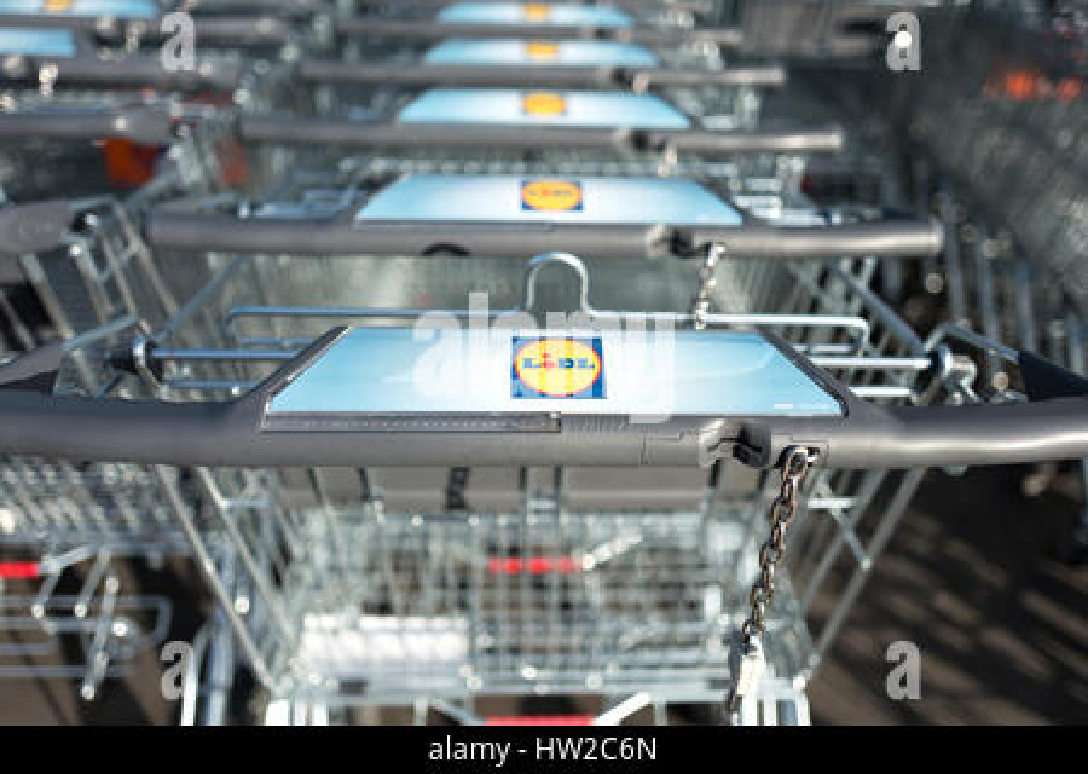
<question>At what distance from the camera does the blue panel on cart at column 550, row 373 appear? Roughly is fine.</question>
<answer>0.47 m</answer>
